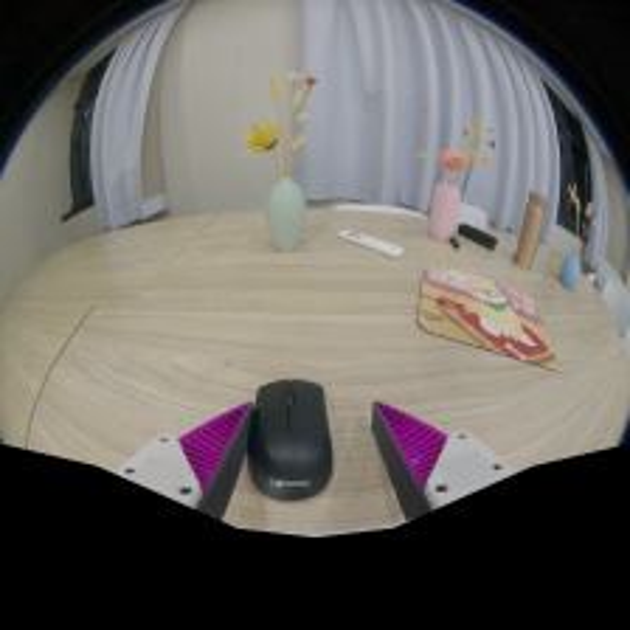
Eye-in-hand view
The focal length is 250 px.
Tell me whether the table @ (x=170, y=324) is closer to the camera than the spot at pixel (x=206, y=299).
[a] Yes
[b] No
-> a
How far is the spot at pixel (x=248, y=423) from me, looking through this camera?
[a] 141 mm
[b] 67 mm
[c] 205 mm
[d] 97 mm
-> a
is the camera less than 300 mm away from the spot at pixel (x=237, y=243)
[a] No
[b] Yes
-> a
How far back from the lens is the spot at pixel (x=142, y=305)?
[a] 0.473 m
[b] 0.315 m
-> b
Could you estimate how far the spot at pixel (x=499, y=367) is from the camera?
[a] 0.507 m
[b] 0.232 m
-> b
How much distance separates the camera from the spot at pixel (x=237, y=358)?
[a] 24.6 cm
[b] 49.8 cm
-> a
